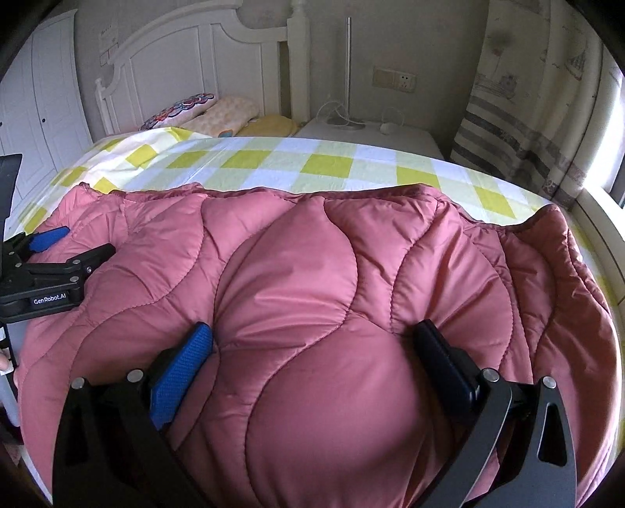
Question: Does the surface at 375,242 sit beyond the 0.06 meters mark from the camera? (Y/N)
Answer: Y

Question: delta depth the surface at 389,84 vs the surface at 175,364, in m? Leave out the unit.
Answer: 0.721

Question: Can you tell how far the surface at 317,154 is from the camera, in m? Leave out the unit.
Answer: 0.336

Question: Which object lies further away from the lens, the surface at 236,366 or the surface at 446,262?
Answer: surface at 446,262

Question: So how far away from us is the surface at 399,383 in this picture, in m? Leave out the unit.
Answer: 0.085

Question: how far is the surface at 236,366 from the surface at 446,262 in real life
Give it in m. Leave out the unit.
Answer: 0.120

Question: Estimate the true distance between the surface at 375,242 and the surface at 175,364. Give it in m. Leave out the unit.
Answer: 0.110

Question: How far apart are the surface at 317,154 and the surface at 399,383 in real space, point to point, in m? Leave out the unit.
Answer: 0.327

